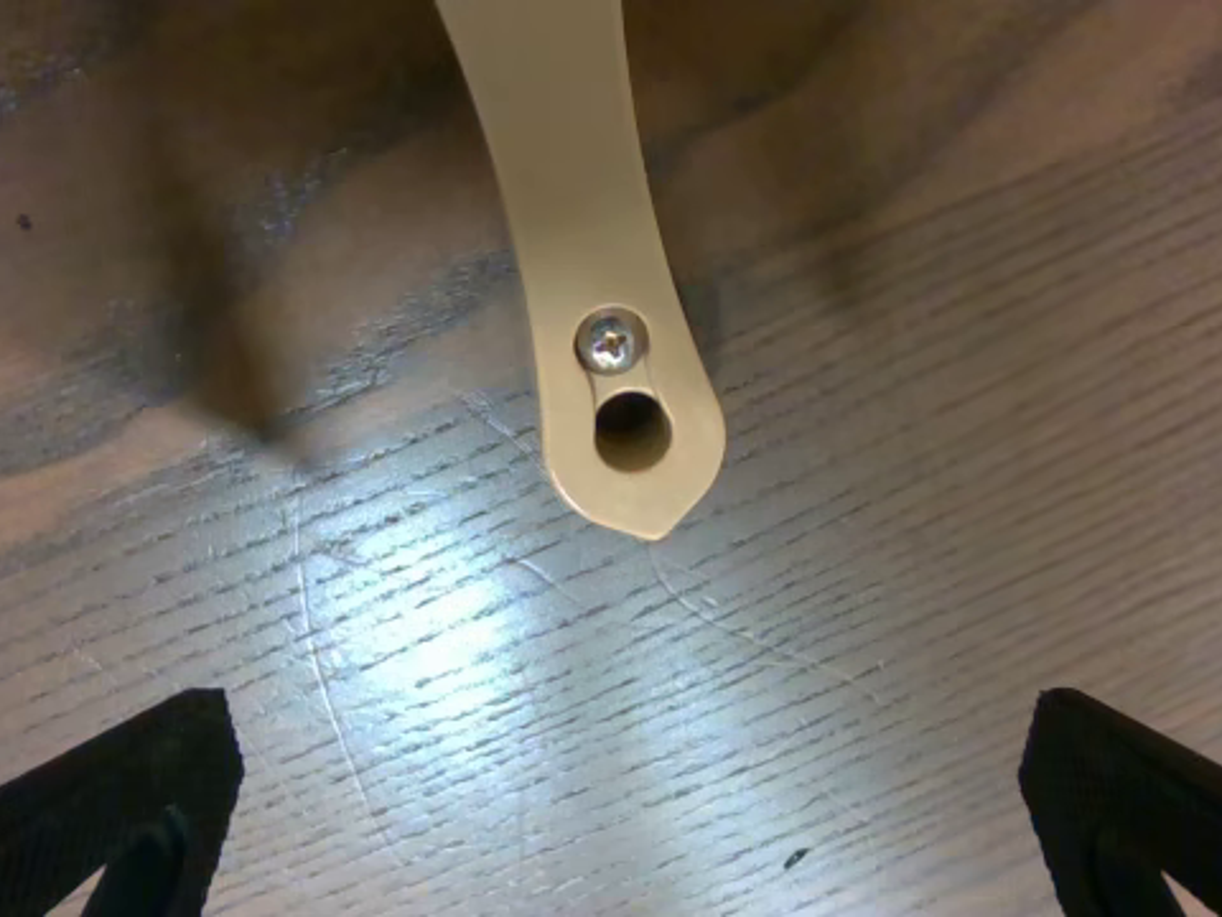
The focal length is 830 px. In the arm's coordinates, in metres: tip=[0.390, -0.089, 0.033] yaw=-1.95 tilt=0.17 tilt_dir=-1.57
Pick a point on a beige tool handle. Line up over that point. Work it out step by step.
Beige tool handle: at (635, 436)
Where the gripper would land: (581, 573)
Error right in the image ≈ 0.006 m
Error up in the image ≈ 0.028 m
Image right, in the arm's axes = (cos(yaw), sin(yaw)) = (cos(-1.95), sin(-1.95)) = (-0.370, -0.929)
Image up, in the arm's axes = (-sin(yaw), cos(yaw)) = (0.929, -0.370)
Move = error right × image right + error up × image up = 0.006 × (-0.370, -0.929) + 0.028 × (0.929, -0.370) = (0.024, -0.016) m
New position = tip + move = (0.390, -0.089) + (0.024, -0.016) = (0.414, -0.105) m
Length of the move = √(0.024² + (-0.016)²) = 0.029 m
Lined up before the move (within 0.02 m)? 0.029 ≥ 0.02, so no
